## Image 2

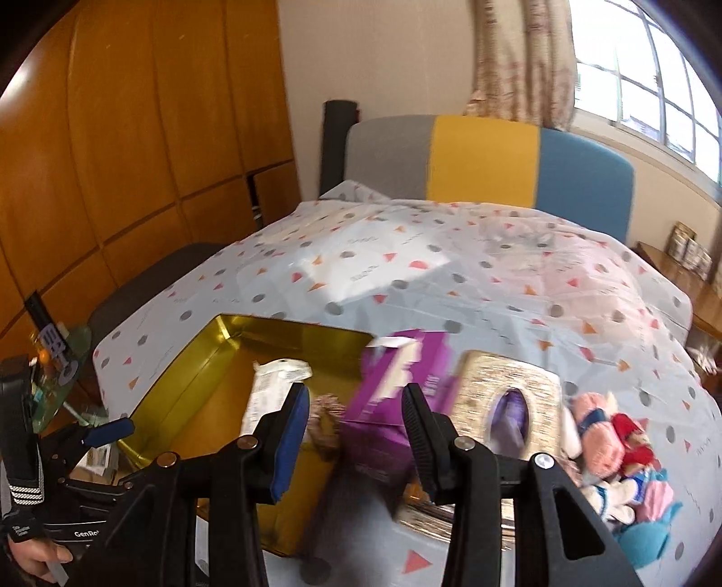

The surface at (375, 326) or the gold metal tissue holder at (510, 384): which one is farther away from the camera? The surface at (375, 326).
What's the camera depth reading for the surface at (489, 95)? Around 719 mm.
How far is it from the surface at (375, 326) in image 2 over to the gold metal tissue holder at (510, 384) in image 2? Around 255 mm.
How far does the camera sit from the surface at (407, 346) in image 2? Around 224 mm.
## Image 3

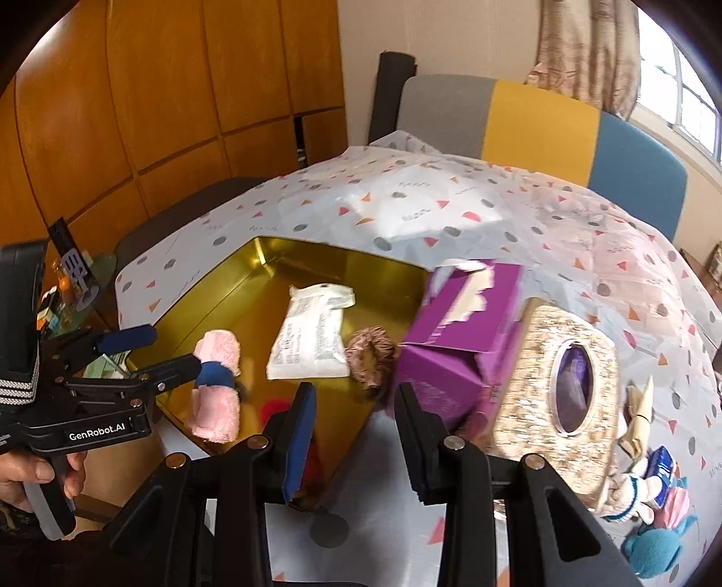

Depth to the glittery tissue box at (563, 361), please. Around 162 mm.
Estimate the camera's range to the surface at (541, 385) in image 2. Around 210 mm.
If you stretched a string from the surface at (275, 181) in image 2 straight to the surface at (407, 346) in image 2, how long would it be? Around 1418 mm.
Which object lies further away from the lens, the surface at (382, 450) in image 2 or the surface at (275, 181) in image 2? The surface at (275, 181) in image 2.
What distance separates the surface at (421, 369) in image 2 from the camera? Around 199 mm.
